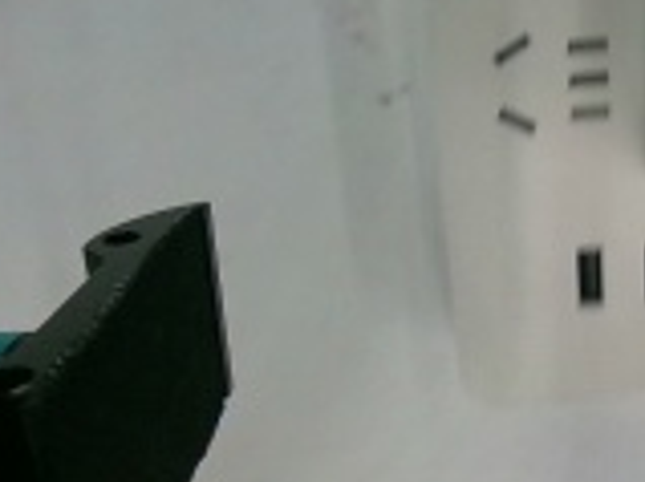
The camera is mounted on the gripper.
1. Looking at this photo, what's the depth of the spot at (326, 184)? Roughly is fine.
21 cm.
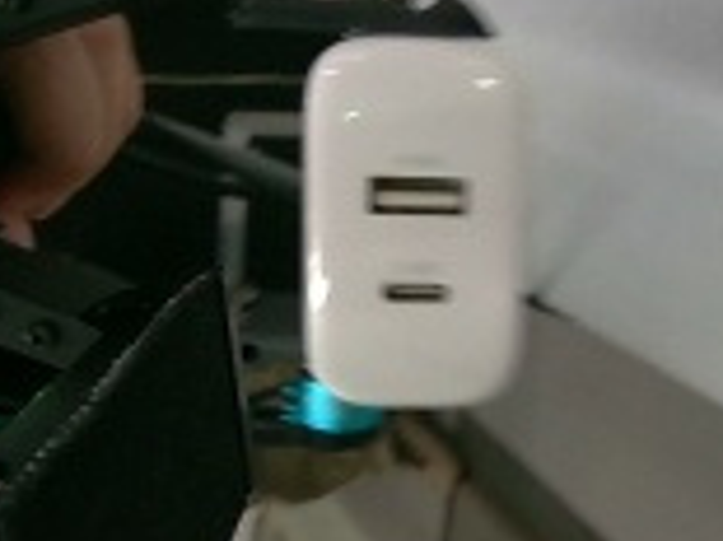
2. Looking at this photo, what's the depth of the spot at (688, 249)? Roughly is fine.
35 cm.
